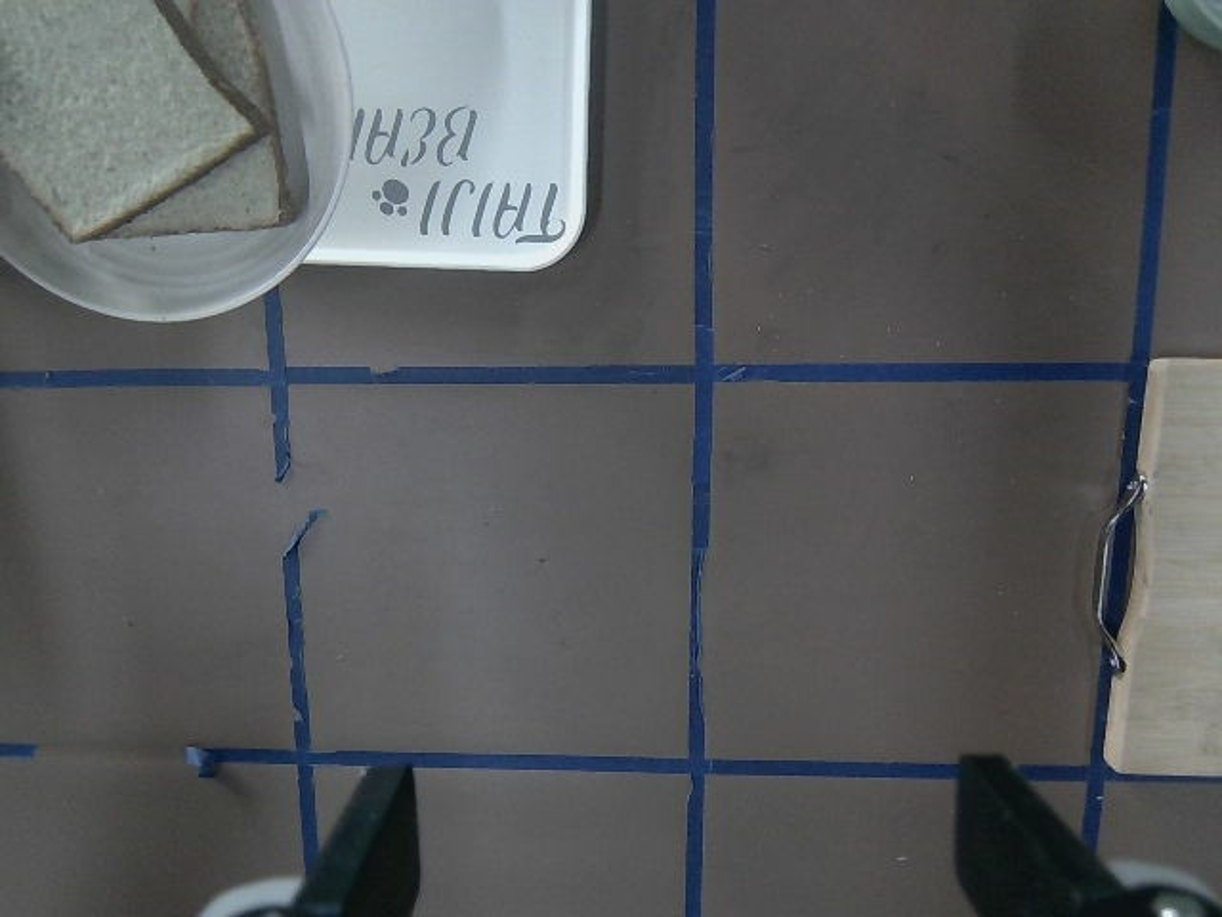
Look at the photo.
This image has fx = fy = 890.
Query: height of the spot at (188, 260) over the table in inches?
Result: 4.3 inches.
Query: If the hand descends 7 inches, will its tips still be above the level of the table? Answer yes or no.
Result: Yes.
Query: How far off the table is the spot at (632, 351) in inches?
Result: 0.0 inches.
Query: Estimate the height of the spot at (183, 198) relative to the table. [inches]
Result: 5.4 inches.
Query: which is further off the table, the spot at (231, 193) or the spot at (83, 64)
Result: The spot at (83, 64).
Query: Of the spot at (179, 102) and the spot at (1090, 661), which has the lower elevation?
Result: The spot at (1090, 661).
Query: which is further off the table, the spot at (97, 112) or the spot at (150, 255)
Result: The spot at (97, 112).
